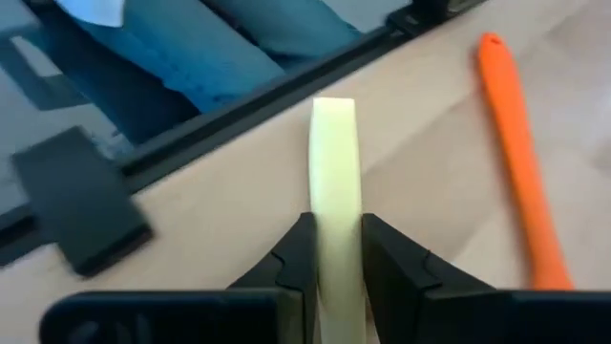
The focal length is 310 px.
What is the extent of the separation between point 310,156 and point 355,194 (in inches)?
0.90

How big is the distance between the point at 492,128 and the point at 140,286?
0.539 feet

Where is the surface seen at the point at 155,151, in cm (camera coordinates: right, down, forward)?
(-5.7, -0.8, 11.7)

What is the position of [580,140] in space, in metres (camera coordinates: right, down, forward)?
(0.140, -0.017, 0.156)

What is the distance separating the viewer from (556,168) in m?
0.145

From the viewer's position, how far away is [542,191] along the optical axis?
126 millimetres

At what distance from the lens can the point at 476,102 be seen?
6.26 inches

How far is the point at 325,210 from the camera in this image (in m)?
0.105

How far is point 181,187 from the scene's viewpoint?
4.63 inches

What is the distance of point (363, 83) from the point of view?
0.507ft

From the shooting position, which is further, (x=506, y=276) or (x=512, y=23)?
(x=512, y=23)

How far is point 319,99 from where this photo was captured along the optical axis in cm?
12.8

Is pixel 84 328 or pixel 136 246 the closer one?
pixel 84 328

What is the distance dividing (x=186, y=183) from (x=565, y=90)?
0.680ft

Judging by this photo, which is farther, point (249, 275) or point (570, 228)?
point (570, 228)

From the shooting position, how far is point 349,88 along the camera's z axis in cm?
15.2

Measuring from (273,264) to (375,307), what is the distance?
0.036 m

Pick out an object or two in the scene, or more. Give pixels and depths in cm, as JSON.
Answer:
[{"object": "cream-handled knife", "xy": [333, 182], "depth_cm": 11.0}]
